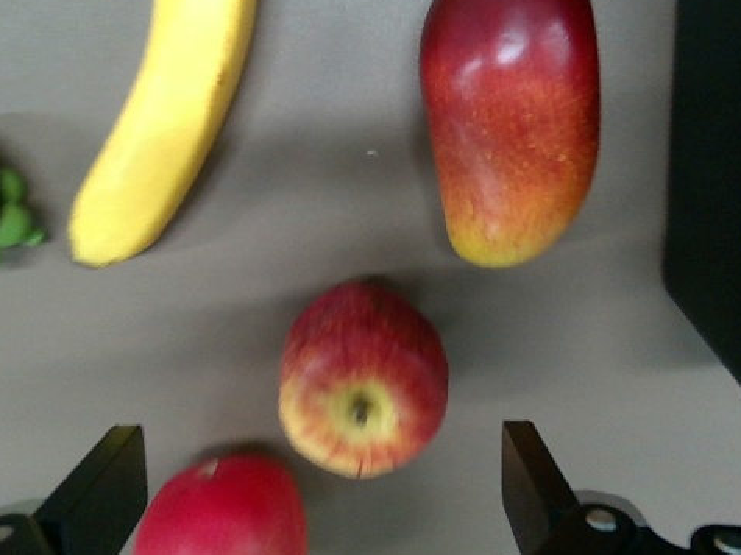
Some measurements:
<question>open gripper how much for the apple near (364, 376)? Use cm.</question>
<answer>6.4 centimetres</answer>
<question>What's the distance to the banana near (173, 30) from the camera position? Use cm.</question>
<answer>21.0 centimetres</answer>
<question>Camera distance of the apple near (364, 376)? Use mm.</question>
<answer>225 millimetres</answer>
